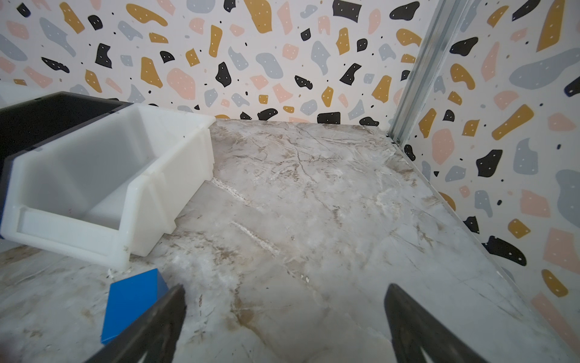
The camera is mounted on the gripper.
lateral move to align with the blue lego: 113 mm to the left
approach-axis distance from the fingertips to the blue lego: 40 mm
